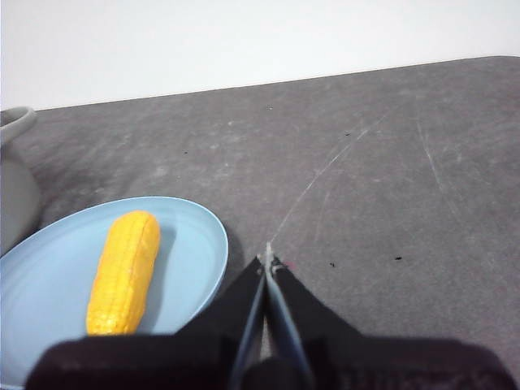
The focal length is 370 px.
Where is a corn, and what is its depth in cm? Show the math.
Position in the image: (125, 267)
Endpoints: (98, 268), (149, 280)
Apparent span = √((149 - 98)² + (280 - 268)²) = 52 px
Actual span ≈ 3.8 cm
Distance from the camera = focal length × actual span / apparent span = 370 × 3.8 / 52 = 27.0 cm
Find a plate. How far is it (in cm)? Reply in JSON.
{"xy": [47, 271], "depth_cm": 32.2}
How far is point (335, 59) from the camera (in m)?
0.727
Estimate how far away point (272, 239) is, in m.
0.336
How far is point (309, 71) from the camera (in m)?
0.742
